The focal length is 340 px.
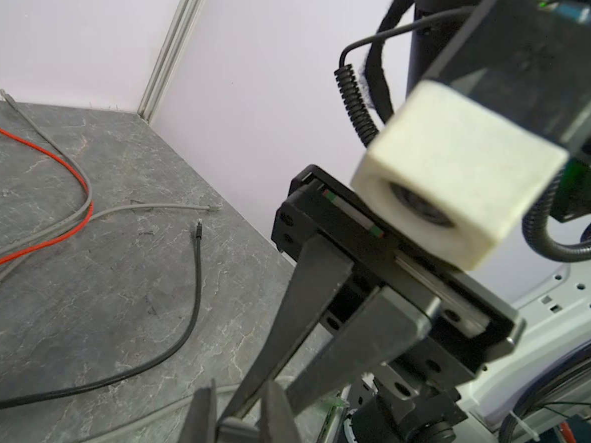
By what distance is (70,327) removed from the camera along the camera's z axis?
1.048ft

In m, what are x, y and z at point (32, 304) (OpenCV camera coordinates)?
(-0.273, 0.082, 0.307)

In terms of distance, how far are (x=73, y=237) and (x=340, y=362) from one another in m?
0.413

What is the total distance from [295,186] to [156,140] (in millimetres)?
696

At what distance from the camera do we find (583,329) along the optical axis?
0.634 meters

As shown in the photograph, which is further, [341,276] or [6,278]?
[6,278]

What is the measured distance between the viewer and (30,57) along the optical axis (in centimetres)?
52.4

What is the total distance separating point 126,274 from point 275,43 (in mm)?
558

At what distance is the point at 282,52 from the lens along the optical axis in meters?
0.727

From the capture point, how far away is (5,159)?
416 millimetres

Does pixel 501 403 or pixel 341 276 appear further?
pixel 501 403

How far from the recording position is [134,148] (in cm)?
66.1

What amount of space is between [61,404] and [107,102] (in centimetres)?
67.5

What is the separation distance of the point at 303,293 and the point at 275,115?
2.192ft

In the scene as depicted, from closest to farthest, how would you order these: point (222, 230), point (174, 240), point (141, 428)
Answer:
point (141, 428)
point (174, 240)
point (222, 230)

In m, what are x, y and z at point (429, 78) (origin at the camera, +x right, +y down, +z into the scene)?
(0.026, -0.027, 0.074)

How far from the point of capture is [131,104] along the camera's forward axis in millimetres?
811

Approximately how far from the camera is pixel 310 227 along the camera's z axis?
14.7 cm

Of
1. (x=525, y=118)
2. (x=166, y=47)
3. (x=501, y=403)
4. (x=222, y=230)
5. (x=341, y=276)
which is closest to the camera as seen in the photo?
(x=525, y=118)

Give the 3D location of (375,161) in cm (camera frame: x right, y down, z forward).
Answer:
(1.6, -1.2, 7.5)

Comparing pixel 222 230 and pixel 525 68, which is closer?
pixel 525 68

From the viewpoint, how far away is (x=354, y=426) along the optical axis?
1.507 feet

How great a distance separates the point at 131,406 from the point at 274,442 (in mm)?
311
